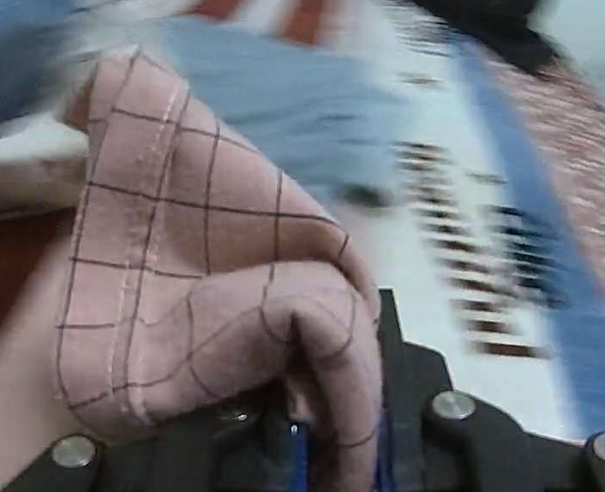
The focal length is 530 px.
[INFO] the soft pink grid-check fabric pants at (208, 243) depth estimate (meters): 0.10
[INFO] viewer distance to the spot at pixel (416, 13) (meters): 0.96
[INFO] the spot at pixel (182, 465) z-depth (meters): 0.07
